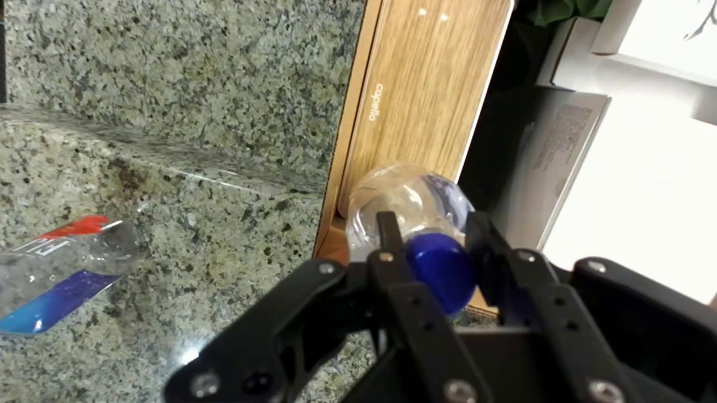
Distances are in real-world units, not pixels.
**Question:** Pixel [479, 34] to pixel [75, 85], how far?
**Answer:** 19.3 in or so.

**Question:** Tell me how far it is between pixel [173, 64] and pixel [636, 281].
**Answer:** The distance is about 20.6 in.

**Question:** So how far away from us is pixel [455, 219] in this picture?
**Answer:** I'd say 7.2 in.

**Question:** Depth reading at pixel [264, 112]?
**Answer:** The depth is 19.9 in.

